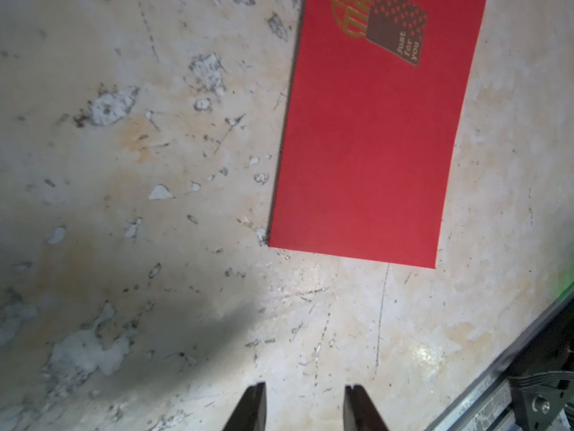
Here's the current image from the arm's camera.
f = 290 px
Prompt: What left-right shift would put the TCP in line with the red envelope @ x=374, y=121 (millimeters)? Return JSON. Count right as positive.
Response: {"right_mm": 34}

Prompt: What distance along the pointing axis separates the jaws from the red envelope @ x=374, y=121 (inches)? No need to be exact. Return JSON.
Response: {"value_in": 4}

